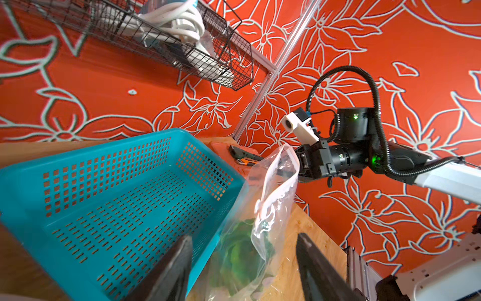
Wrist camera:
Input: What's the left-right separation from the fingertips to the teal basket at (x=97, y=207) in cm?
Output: left 27.4
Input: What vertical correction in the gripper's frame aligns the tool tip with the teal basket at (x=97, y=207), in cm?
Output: down 15.2
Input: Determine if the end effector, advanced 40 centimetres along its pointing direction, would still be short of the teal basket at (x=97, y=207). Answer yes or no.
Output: No
